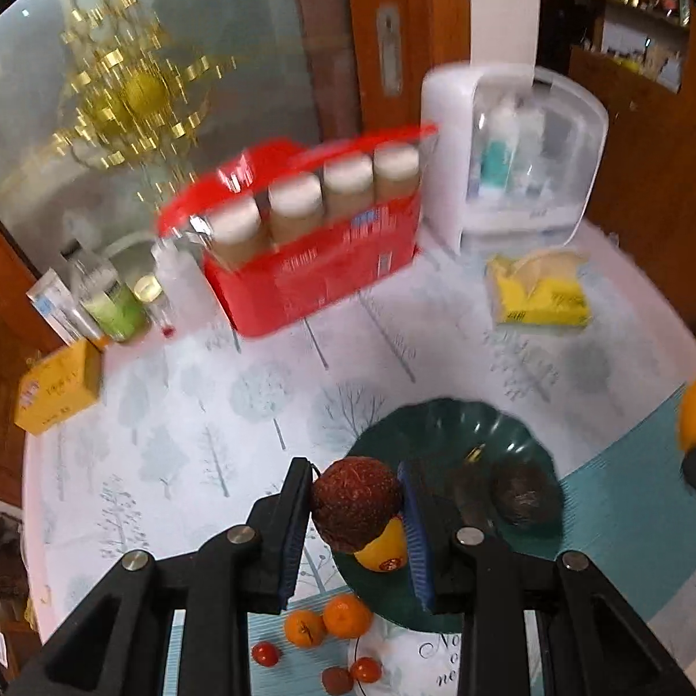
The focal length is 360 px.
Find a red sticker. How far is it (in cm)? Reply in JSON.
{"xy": [391, 565], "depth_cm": 28.0}
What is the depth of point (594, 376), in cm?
39.2
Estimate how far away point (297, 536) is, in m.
0.089
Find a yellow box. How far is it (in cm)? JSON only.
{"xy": [59, 387], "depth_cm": 41.2}
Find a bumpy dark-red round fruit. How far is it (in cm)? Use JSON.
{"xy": [355, 504], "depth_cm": 10.4}
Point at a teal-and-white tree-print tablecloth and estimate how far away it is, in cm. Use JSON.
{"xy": [214, 439], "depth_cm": 40.2}
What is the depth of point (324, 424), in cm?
40.1
